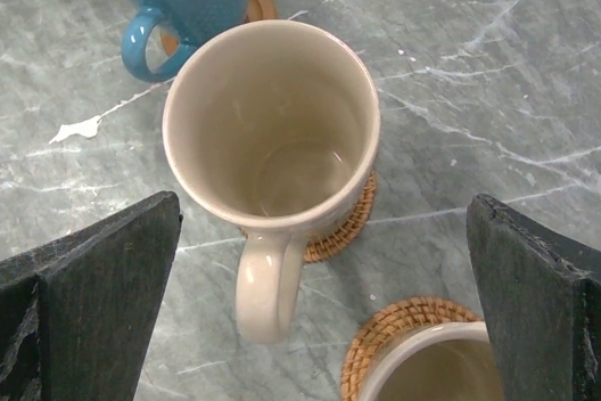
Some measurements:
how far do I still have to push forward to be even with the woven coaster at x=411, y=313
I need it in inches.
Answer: Looks like 1.5 inches.
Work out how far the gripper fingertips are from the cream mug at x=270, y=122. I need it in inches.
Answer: Distance is 5.8 inches.
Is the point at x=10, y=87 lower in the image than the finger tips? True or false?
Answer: False.
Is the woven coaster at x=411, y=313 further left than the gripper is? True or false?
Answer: False
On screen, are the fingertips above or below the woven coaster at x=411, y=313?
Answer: The fingertips appear above the woven coaster at x=411, y=313 in the image.
